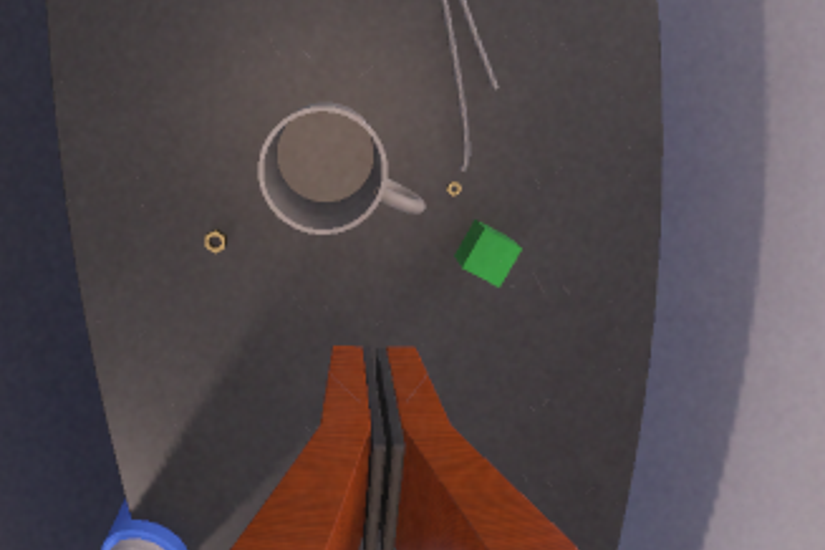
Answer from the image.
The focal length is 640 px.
### Would a 30 centimeters advance of the TCP along its approach vector fall short of the mug? Answer yes or no.
Yes.

### am i left of the spot at pixel (324, 134)
Answer yes or no.
No.

### If the gripper were to line up with the cube, would it shift left or right?
Right.

### Exercise: find the lateral displacement from the fingertips to the spot at pixel (266, 54). (in centimeters) Roughly is fine.
Left: 6 centimeters.

### What's the horizontal offset of the spot at pixel (155, 251) from the tool tip in this view? (in centimeters) Roughly is fine.
Left: 15 centimeters.

### After a 20 centimeters push forward along its pointing axis, is the end effector still shy of the cube? Answer yes or no.
Yes.

